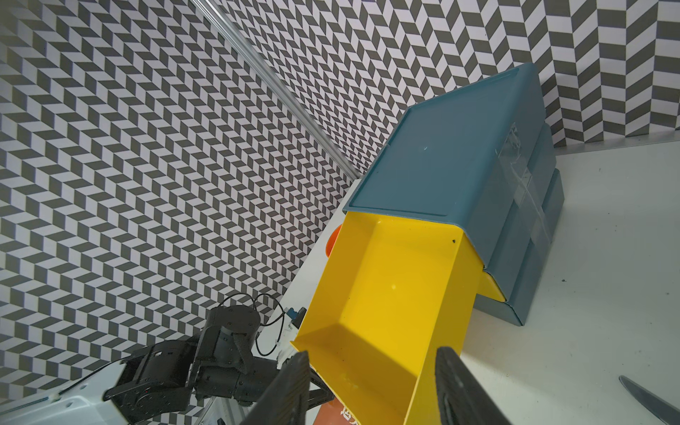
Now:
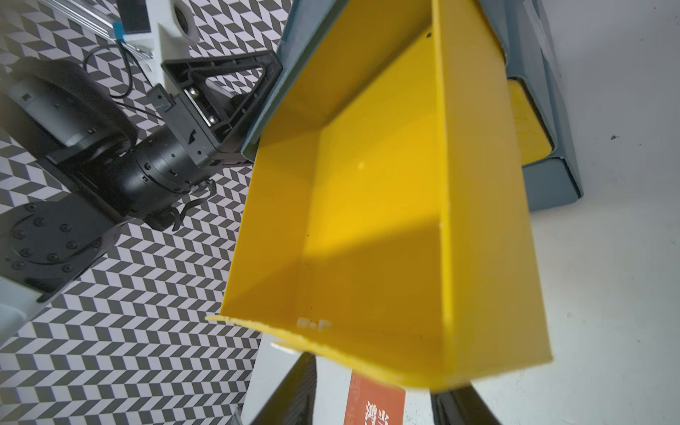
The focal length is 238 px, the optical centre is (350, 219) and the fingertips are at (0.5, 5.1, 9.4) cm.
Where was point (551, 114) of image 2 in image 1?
[514, 280]
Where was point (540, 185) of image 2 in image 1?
[501, 311]
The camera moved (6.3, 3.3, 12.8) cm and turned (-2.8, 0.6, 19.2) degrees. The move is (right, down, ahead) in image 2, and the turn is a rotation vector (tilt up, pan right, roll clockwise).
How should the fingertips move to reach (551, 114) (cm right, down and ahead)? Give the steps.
Same point in image 1: (514, 280)
Lens distortion: small, but non-square pixels can throw off triangulation
Depth ≈ 14.8 cm
Right of the camera ≈ 12.5 cm
Down from the camera ≈ -6.1 cm
From the fingertips = (right, down, depth) - fingertips = (12.5, -6.1, 14.8) - (0.5, 5.1, 9.4) = (12.0, -11.2, 5.4) cm
Is that point where the fingertips would close? no
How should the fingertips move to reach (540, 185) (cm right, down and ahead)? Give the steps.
Same point in image 1: (501, 311)
Lens distortion: small, but non-square pixels can throw off triangulation
Depth ≈ 19.3 cm
Right of the camera ≈ 15.4 cm
Down from the camera ≈ -2.5 cm
From the fingertips = (right, down, depth) - fingertips = (15.4, -2.5, 19.3) - (0.5, 5.1, 9.4) = (14.9, -7.6, 9.9) cm
Is that point where the fingertips would close? no
